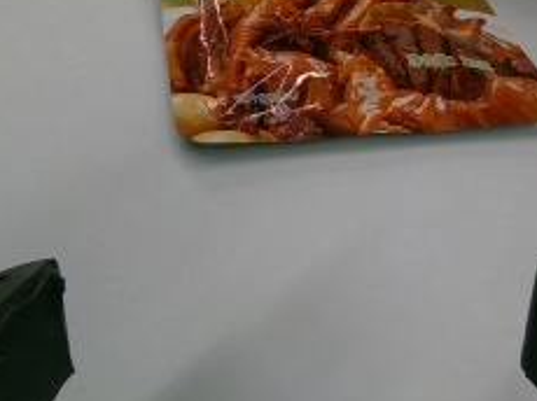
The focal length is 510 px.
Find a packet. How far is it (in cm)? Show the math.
Pixel: (342, 52)
Edge pixels: (166, 55), (526, 55)
Size in the image = 526 - 166 = 360 px
True size ≈ 16.3 cm
Distance = focal length × true size / size in the image = 510 × 16.3 / 360 = 23.1 cm
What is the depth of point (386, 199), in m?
0.191
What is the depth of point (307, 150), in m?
0.199
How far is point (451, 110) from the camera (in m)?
0.207
